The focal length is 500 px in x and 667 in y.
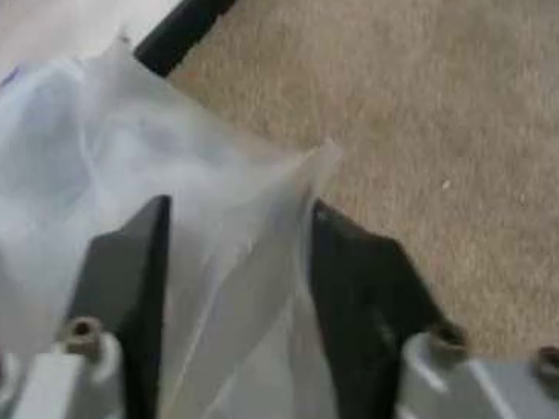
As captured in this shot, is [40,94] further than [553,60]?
No

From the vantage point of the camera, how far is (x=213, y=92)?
21.58 inches

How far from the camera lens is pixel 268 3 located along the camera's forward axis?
0.606 meters

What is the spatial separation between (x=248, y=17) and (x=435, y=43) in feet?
0.677

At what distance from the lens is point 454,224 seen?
1.564 feet

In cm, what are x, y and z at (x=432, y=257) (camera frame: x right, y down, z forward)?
(13.2, 3.3, 46.3)

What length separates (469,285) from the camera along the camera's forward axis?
0.451 metres

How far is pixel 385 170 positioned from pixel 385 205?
30mm

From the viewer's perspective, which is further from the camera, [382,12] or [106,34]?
[382,12]

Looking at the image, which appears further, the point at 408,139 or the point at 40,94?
the point at 408,139

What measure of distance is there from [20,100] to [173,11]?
1.281 ft

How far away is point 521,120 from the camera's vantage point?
52.2 centimetres

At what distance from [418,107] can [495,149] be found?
7.6 cm

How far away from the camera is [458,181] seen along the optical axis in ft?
1.625

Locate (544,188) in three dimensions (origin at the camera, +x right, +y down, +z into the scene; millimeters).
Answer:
(233, -13, 488)

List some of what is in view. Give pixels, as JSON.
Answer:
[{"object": "garbage bag", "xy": [75, 185]}]

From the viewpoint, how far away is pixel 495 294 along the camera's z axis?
0.446m

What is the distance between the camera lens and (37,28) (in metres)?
0.401
